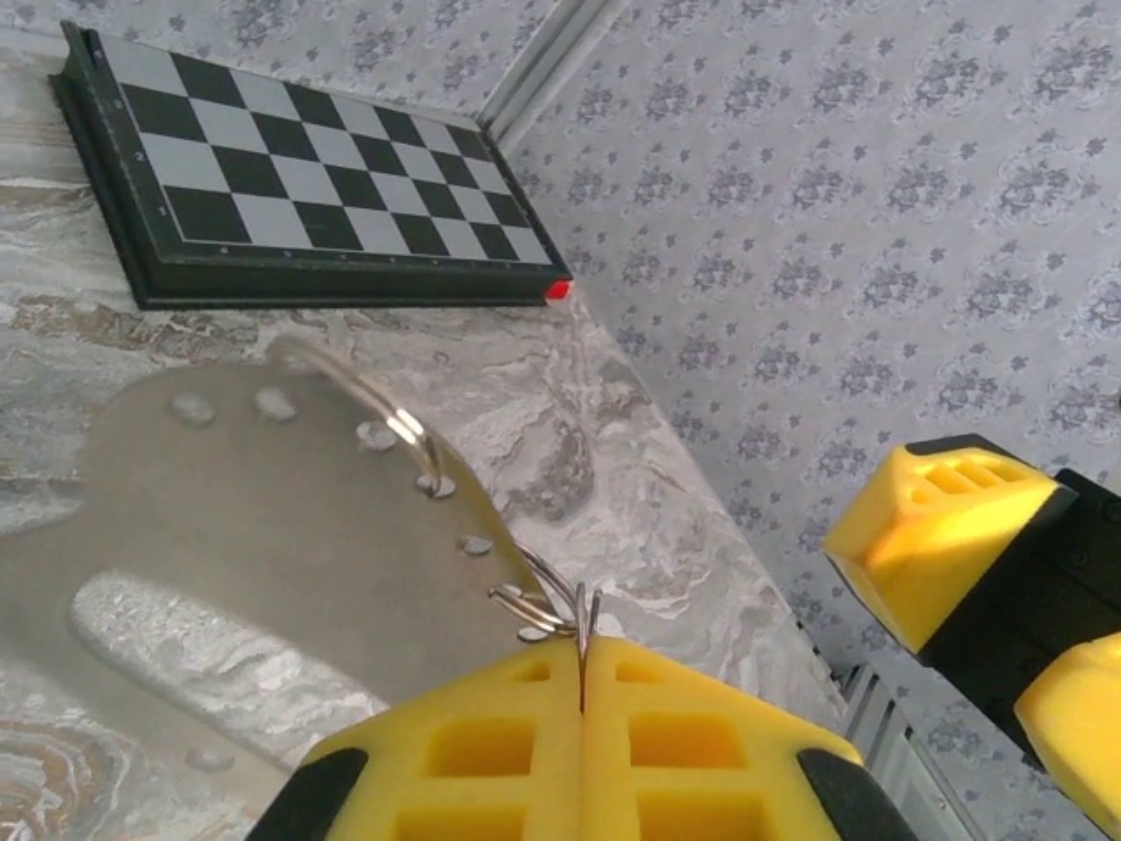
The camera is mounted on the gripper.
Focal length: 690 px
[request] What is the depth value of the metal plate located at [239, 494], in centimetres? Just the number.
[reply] 36.9
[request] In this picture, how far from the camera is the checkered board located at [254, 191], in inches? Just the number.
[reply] 17.0
